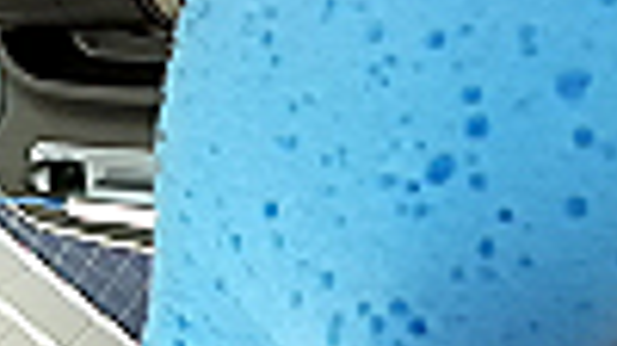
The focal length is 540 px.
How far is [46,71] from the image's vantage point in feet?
1.36

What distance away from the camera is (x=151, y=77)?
39.9cm

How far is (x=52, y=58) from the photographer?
1.413ft

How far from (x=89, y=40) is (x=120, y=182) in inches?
4.88

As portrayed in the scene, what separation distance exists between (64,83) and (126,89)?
5.4 centimetres

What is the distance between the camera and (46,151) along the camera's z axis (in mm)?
465

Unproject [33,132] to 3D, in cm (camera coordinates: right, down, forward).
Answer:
(-23.8, -3.5, 46.4)

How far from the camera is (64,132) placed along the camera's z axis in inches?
17.87

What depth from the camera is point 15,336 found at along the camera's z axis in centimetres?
85.3

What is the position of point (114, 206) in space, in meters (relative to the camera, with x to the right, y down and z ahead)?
(-0.155, 0.027, 0.425)

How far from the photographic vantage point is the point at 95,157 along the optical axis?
451 millimetres

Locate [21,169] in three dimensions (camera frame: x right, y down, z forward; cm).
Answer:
(-25.9, -0.3, 48.1)

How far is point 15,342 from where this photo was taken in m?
0.85

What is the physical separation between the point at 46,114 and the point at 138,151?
0.298ft

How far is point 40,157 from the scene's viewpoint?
1.540 ft
